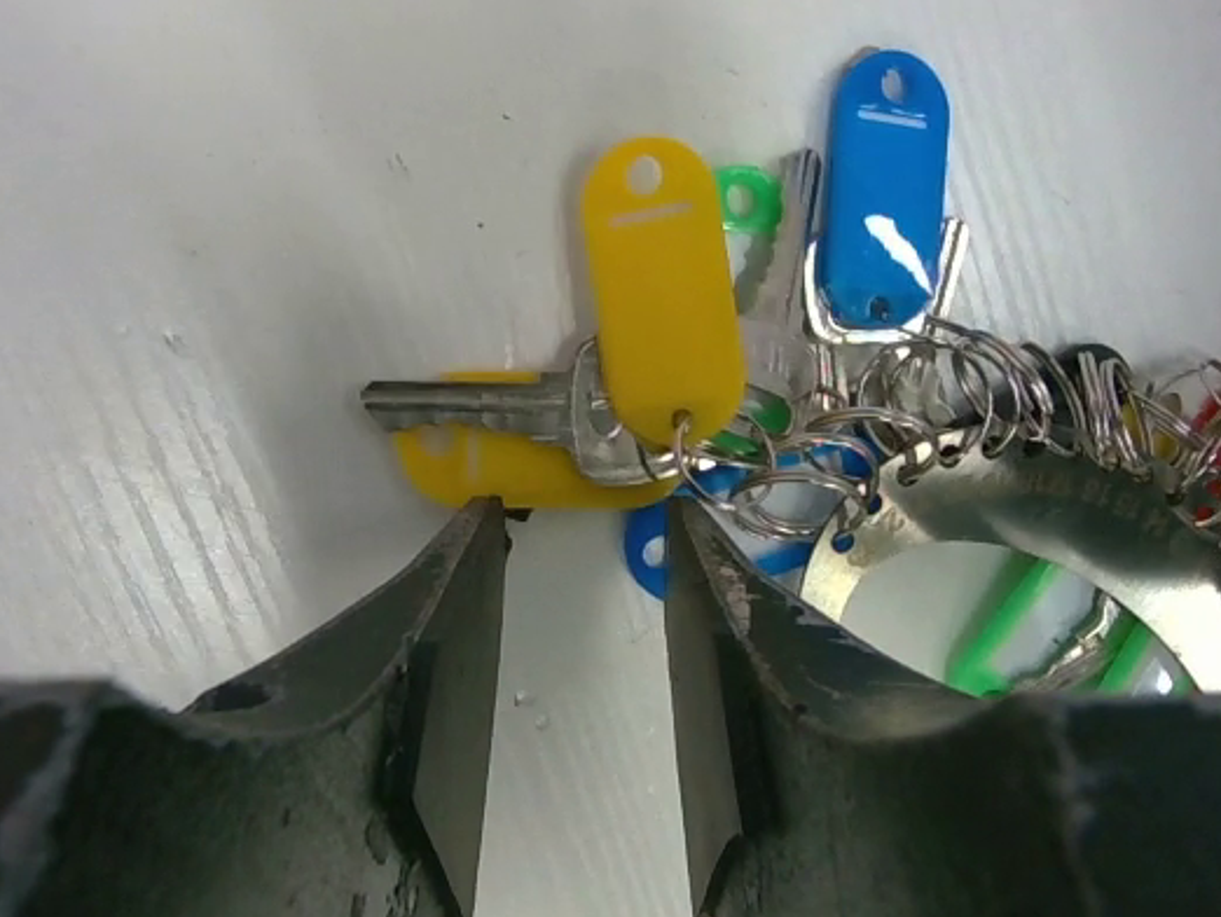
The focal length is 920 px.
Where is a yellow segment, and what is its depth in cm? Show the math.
Position in the image: (651, 202)
Edges: (637, 138), (681, 411)
Apparent span = √((681 − 637)² + (411 − 138)²) = 277 px
Actual span ≈ 4.4 cm
Distance from the camera = focal length × actual span ÷ apparent span = 920 × 4.4 ÷ 277 = 14.6 cm
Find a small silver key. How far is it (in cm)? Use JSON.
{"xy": [562, 410], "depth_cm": 14.7}
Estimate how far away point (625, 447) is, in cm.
15.0
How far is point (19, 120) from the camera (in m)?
0.131
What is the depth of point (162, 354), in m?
0.138
